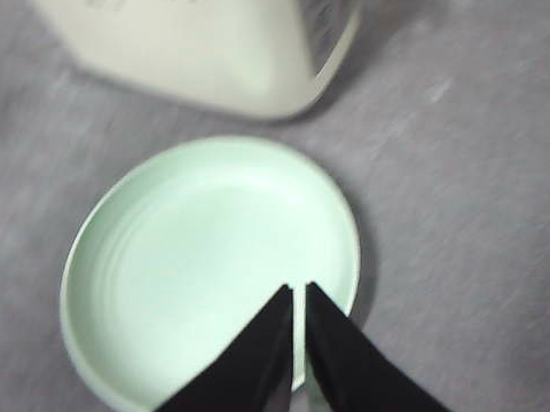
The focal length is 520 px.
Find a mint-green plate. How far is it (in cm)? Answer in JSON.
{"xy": [220, 221], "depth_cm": 37.9}
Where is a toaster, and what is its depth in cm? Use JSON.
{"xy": [220, 5], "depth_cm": 30.7}
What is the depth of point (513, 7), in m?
0.447
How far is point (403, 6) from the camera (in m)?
0.468
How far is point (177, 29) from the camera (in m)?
0.343
